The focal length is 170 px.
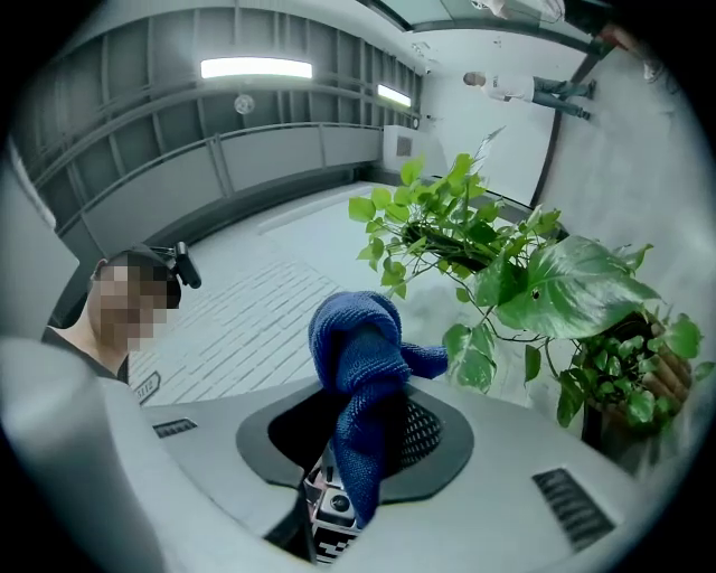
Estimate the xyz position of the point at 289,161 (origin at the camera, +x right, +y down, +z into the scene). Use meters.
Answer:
(-0.819, -1.469, 1.638)

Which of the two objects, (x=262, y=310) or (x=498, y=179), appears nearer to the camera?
(x=262, y=310)

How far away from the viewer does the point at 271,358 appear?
65.4 centimetres

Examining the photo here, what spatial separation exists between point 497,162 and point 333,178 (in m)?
2.515

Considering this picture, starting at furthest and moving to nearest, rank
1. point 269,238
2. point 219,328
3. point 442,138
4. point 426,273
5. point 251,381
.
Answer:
point 442,138 > point 269,238 > point 426,273 > point 219,328 > point 251,381

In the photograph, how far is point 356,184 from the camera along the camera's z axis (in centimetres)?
263.9

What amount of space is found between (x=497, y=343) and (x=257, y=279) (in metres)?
1.418

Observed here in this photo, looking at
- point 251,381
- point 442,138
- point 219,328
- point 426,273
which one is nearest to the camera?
point 251,381

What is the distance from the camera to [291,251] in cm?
121.5

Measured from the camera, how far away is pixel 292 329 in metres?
0.757

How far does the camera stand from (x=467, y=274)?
2.343 feet

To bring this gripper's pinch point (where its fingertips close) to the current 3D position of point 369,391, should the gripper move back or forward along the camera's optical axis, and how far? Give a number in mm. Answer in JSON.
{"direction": "back", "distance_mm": 38}

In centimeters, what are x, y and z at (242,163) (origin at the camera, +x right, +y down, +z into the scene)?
(-118.0, -124.2, 128.3)

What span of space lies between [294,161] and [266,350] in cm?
207.9

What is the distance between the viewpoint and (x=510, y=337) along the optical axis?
0.678 metres

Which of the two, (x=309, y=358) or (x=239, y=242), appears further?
(x=239, y=242)

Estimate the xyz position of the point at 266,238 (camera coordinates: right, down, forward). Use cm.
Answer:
(-82.6, -42.8, 137.7)

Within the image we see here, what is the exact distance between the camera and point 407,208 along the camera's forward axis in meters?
0.734

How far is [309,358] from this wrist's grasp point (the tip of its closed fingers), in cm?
64.0

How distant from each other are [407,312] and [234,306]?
0.968 metres

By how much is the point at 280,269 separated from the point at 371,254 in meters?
0.728

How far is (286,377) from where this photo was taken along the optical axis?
0.600 metres

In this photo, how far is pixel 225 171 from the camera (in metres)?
1.196

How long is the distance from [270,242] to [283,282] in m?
0.591

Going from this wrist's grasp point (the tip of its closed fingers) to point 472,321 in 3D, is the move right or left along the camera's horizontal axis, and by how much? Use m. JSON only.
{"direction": "right", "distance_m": 0.585}

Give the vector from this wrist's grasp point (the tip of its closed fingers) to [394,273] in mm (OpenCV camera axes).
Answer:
(162, -110, 622)

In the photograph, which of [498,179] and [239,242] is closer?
[239,242]
